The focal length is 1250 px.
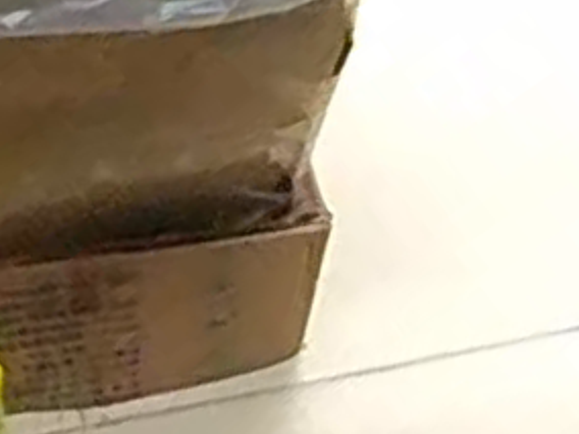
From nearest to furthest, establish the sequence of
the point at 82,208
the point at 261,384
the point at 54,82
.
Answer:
the point at 54,82, the point at 82,208, the point at 261,384

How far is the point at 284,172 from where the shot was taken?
32.98 inches

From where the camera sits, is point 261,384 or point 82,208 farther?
point 261,384

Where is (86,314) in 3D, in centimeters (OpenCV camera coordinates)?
(-13.9, 6.7, 85.1)

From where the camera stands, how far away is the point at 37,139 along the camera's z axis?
75.3cm

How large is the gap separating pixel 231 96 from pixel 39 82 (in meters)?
0.12

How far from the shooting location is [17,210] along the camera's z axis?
79.0 cm

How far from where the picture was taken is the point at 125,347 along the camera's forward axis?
0.88 metres

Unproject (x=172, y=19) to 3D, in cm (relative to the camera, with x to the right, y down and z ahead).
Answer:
(-5.8, -9.8, 61.7)

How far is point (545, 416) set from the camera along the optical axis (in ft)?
3.12

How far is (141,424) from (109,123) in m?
0.26

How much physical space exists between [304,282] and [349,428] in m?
0.12

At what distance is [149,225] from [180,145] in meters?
0.07

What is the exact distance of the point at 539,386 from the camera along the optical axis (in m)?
0.96

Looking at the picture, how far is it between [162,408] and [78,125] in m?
0.26

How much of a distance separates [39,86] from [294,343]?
0.32 m

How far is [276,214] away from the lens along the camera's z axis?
853mm

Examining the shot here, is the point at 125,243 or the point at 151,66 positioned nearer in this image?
the point at 151,66

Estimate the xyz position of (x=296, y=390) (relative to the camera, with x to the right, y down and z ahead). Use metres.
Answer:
(0.005, 0.130, 0.949)

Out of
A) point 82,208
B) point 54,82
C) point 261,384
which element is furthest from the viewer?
point 261,384

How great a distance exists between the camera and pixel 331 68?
757 millimetres

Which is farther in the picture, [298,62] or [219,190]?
[219,190]

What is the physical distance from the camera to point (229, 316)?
35.37 inches
